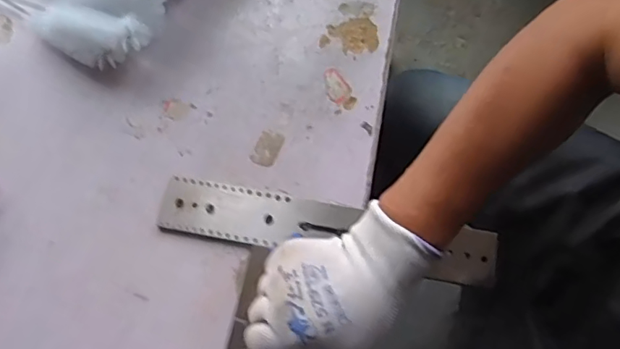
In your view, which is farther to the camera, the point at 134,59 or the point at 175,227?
the point at 134,59

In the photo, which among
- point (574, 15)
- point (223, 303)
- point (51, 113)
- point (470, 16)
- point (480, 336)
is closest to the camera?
point (574, 15)

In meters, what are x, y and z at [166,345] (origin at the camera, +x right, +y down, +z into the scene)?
(-0.121, 0.144, 0.451)

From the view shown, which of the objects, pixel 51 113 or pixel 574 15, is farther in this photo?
pixel 51 113

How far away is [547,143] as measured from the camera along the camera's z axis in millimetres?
363

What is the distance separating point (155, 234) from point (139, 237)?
0.051 ft

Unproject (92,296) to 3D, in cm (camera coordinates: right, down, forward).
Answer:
(-19.0, 10.6, 47.0)

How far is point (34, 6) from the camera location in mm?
557

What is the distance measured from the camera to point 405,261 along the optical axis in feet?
1.238

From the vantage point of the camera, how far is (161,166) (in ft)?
1.648

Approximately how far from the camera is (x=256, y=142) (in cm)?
51.0

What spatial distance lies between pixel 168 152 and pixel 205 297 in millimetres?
144

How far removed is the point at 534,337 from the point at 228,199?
335mm

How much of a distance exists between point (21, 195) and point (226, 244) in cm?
20.7

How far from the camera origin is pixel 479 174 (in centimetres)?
37.3

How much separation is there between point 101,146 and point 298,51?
0.218 m

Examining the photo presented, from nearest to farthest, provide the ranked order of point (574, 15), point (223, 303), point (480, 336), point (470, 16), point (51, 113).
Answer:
point (574, 15) → point (223, 303) → point (51, 113) → point (480, 336) → point (470, 16)

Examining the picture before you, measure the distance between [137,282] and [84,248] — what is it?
6.1 centimetres

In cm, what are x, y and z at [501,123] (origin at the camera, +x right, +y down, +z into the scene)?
(13.7, -3.7, 36.5)

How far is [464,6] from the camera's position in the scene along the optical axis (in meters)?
1.359

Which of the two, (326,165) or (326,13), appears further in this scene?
(326,13)

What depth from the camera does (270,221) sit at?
1.549 feet

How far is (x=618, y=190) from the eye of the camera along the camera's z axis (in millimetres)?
499
